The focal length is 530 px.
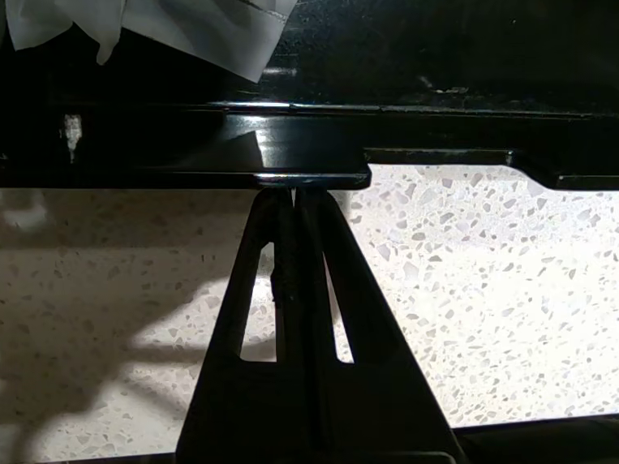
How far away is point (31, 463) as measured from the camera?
0.197 meters

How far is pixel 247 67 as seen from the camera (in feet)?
0.452

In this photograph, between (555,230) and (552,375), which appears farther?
(552,375)

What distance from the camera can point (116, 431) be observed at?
0.200m

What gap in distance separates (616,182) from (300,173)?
7.6 cm

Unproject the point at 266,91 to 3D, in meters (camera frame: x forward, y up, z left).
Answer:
(0.148, 0.039, 0.013)

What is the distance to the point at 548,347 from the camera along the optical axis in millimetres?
227

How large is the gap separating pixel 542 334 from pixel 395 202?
92 mm

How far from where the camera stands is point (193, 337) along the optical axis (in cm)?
18.7

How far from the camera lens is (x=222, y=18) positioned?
12.9cm

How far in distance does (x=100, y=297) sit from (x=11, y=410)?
0.201 feet

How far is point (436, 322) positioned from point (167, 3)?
0.147m

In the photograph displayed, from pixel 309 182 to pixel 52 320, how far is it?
4.41 inches

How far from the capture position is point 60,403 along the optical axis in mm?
188

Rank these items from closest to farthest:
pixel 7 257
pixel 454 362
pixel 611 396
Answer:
pixel 7 257
pixel 454 362
pixel 611 396

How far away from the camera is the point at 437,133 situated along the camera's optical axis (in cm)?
15.2

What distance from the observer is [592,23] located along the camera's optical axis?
0.523ft

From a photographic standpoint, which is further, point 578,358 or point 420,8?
point 578,358

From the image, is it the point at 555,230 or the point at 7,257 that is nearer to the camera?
the point at 7,257

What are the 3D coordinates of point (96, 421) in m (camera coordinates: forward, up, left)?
(0.196, -0.073, 0.082)

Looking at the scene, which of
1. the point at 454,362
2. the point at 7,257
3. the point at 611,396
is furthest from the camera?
the point at 611,396

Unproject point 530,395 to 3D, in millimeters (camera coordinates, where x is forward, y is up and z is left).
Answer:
(237, -70, -92)

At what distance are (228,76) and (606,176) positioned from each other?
96 millimetres
